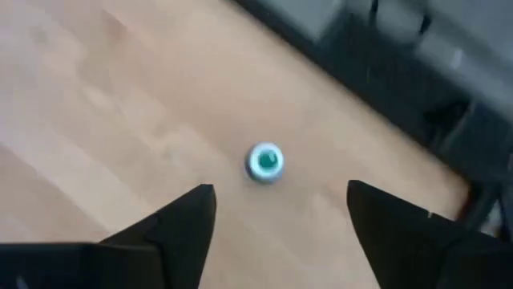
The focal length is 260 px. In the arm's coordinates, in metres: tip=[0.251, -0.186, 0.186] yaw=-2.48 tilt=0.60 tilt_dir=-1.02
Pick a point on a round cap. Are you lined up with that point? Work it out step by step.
Round cap: pixel (266, 160)
Where the gripper would land if lowered vertically: (253, 202)
Offset right in the image ≈ 0.015 m
Offset up in the image ≈ 0.047 m
Image right, in the arm's axes = (cos(yaw), sin(yaw)) = (cos(-2.48), sin(-2.48)) = (-0.789, -0.614)
Image up, in the arm's axes = (-sin(yaw), cos(yaw)) = (0.614, -0.789)
Move = offset right * image right + offset up * image up = 0.015 * (-0.789, -0.614) + 0.047 * (0.614, -0.789) = (0.017, -0.046) m
Target = tip + move = (0.251, -0.186) + (0.017, -0.046) = (0.268, -0.232) m
Distance to move = sqrt(0.017^2 + (-0.046)^2) = 0.049 m
Lined up (within 0.02 m)? 0.049 >= 0.02, so no
